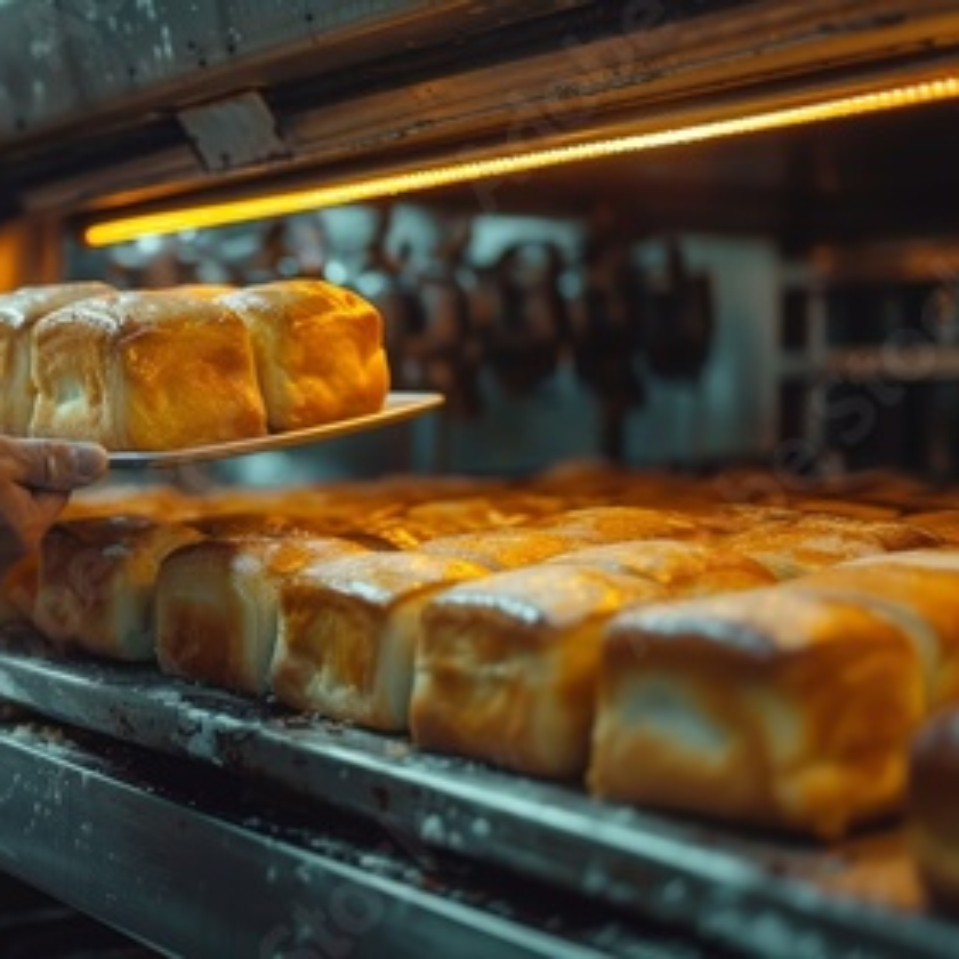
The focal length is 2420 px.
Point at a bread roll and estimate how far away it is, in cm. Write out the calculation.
Position in the image: (758, 710)
Opposite edges: (597, 707), (923, 714)
Size in the image = √((923 - 597)² + (714 - 707)²) = 326 px
Real size ≈ 12.8 cm
Distance = focal length × real size / size in the image = 2420 × 12.8 / 326 = 95.0 cm
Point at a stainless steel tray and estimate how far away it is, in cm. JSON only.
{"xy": [196, 453], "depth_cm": 119.4}
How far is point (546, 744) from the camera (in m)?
1.013
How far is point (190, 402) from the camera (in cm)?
122.6
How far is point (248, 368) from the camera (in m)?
1.246
